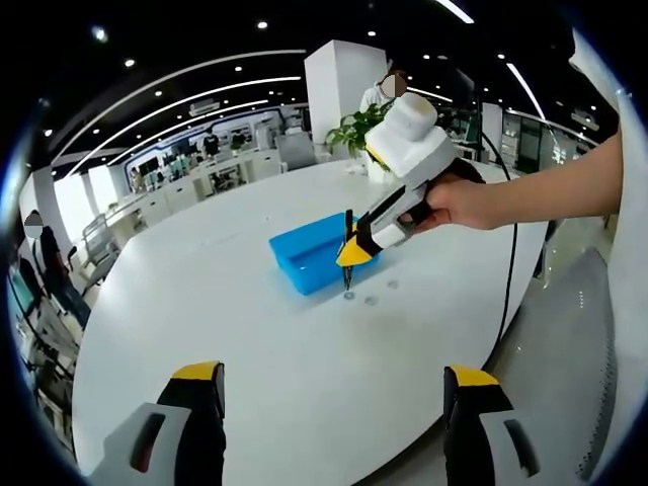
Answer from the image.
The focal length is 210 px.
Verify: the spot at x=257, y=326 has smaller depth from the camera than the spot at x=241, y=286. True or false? True.
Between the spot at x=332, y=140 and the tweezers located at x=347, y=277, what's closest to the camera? The tweezers located at x=347, y=277.
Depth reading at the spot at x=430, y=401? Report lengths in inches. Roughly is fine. 7 inches.
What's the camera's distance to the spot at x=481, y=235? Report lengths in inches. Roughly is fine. 16 inches.
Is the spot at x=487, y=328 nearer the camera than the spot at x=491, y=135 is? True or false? True.
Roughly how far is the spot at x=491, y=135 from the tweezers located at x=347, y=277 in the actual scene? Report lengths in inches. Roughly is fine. 265 inches.
